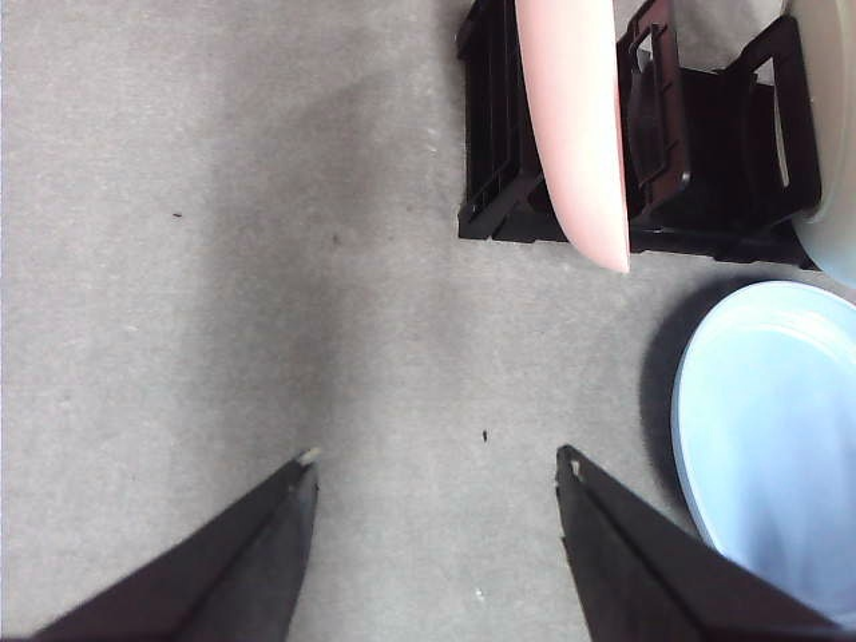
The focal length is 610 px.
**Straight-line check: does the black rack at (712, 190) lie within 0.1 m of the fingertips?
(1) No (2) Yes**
(1)

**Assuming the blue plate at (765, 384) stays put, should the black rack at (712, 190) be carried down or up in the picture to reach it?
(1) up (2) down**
(2)

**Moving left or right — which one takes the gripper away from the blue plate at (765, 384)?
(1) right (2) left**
(2)

